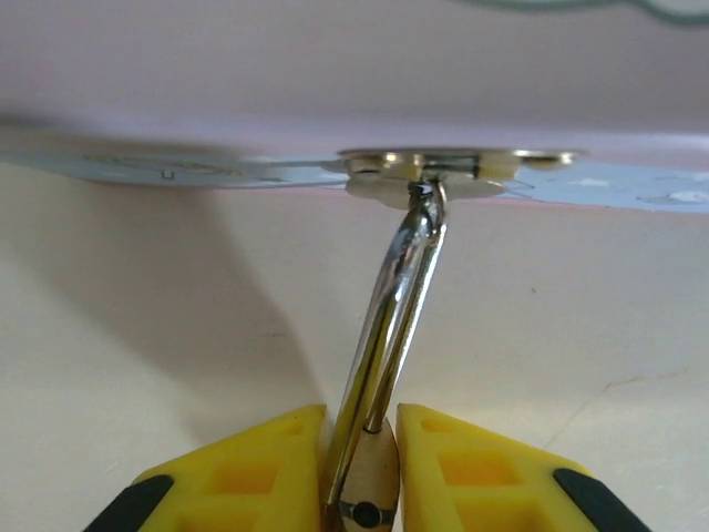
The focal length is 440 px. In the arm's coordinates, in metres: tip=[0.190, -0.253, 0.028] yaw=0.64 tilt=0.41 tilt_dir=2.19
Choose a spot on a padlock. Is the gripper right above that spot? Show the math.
Padlock: at (371, 489)
Going straight down, the gripper lands at: (362, 427)
Gap right in the picture ≈ 0.001 m
Gap up in the picture ≈ -0.005 m
Picture right, in the arm's axes = (cos(yaw), sin(yaw)) = (cos(0.64), sin(0.64)) = (0.802, 0.597)
Picture up, in the arm's axes = (-sin(yaw), cos(yaw)) = (-0.597, 0.802)
Move = gap right × picture right + gap up × picture up = 0.001 × (0.802, 0.597) + (-0.005) × (-0.597, 0.802) = (0.004, -0.003) m
Target = tip + move = (0.190, -0.253) + (0.004, -0.003) = (0.194, -0.256) m
Distance to move = √(0.004² + (-0.003)²) = 0.005 m
Lined up (within 0.02 m)? 0.005 < 0.02, so yes
